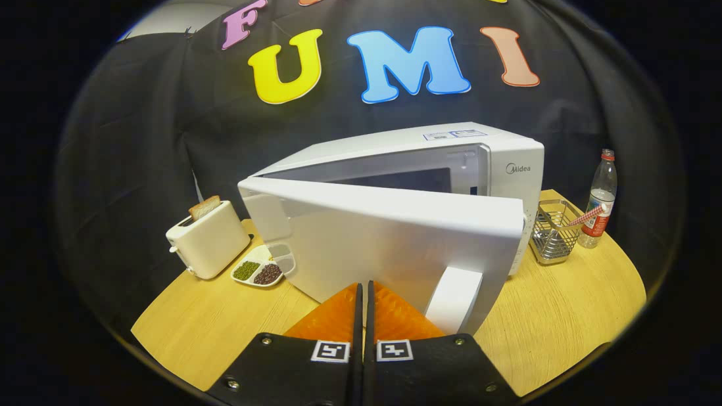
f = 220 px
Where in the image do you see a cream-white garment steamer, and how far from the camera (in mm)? This photo doesn't show any cream-white garment steamer.
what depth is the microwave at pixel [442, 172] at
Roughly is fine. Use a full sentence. The z-distance from the camera to the microwave at pixel [442, 172] is 219 millimeters.
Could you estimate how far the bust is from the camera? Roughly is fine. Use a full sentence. There isn't a bust in this view.
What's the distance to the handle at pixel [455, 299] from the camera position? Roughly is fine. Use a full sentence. The handle at pixel [455, 299] lies at roughly 94 millimeters from the camera.
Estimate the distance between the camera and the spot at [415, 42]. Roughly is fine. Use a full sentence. The range from the camera to the spot at [415, 42] is 464 millimeters.
